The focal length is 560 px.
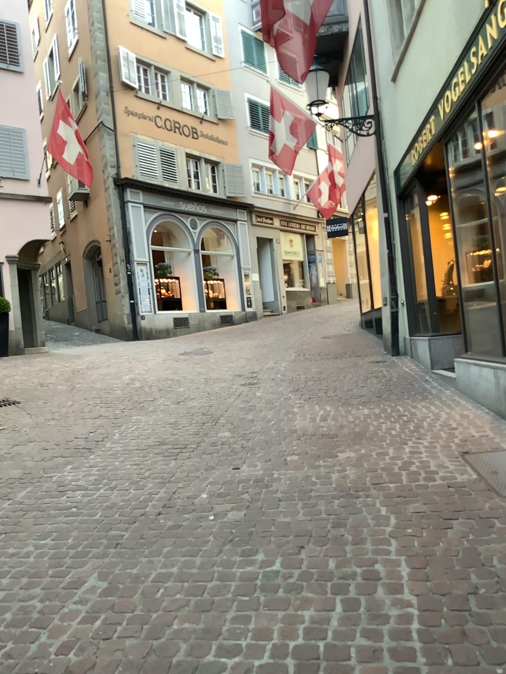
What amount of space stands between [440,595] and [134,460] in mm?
2834

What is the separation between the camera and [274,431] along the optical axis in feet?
16.2

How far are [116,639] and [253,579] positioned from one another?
63 cm

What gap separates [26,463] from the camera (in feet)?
15.2

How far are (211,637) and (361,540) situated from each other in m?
0.93

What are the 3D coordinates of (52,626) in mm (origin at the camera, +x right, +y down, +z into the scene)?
(-818, 1222, 2295)

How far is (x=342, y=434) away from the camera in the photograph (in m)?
4.61

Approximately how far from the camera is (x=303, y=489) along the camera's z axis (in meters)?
3.49

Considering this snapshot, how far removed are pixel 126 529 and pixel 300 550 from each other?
107 cm

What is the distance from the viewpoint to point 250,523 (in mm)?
3061

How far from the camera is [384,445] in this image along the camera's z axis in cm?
420

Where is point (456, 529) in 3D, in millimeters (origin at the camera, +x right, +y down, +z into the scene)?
(1001, 979, 2738)

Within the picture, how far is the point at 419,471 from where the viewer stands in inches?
141

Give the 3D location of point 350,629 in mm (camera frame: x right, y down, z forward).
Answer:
(365, 1111, 2068)

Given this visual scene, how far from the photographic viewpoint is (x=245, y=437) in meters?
4.89

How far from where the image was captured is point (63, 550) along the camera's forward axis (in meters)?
2.99
